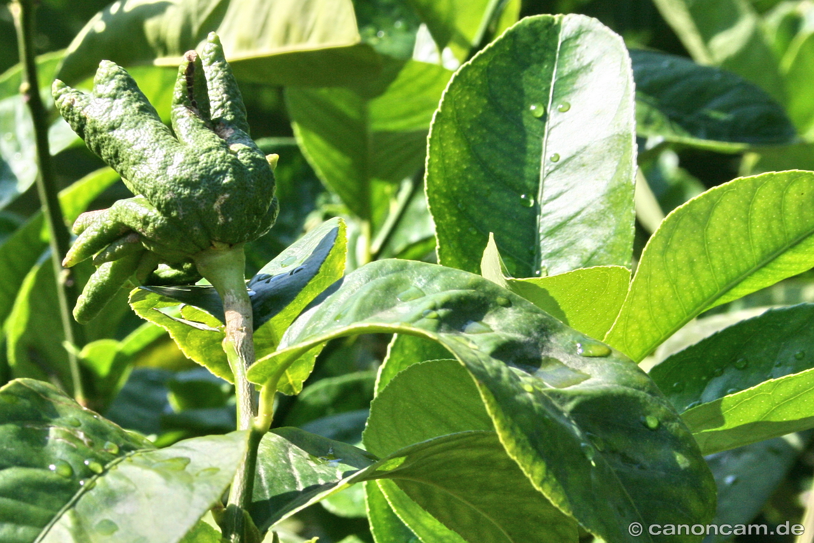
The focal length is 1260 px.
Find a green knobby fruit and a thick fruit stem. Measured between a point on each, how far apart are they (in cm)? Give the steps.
Green knobby fruit: pixel (168, 176), depth ≈ 33.6 cm
Thick fruit stem: pixel (238, 361), depth ≈ 34.9 cm
Difference in the image plane ≈ 5.3 cm
Depth difference = 34.9 - 33.6 = 1.3 cm
Total distance = √(difference in the image plane² + depth difference²) = √(5.3² + 1.3²) = 5.5 cm
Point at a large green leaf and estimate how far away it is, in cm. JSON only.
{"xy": [537, 151], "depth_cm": 43.3}
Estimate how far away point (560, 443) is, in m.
0.31
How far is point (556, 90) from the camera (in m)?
0.43
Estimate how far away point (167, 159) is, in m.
0.34
